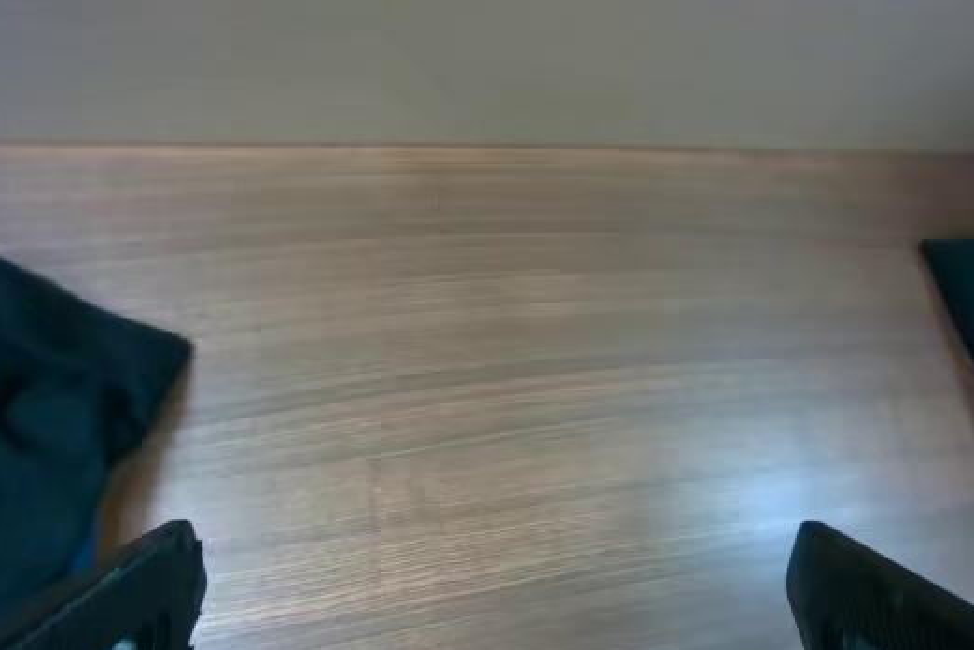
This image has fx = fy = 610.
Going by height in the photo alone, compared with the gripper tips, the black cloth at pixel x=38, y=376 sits higher.
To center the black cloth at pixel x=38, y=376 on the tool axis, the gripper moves 283 millimetres to the left and 110 millimetres down.
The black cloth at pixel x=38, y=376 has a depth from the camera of 367 millimetres.
